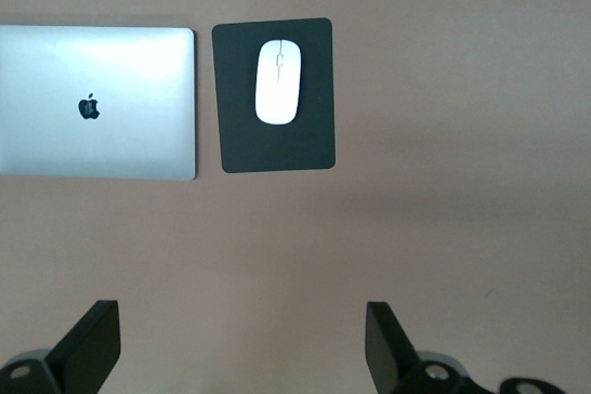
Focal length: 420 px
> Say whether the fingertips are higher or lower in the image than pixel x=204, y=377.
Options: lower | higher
higher
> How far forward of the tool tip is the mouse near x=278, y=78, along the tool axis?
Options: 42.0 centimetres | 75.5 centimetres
42.0 centimetres
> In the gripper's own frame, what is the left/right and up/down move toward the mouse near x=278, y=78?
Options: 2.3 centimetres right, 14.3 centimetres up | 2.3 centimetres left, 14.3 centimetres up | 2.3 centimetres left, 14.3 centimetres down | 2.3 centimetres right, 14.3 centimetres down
2.3 centimetres right, 14.3 centimetres up
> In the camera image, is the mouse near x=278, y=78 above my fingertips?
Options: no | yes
yes
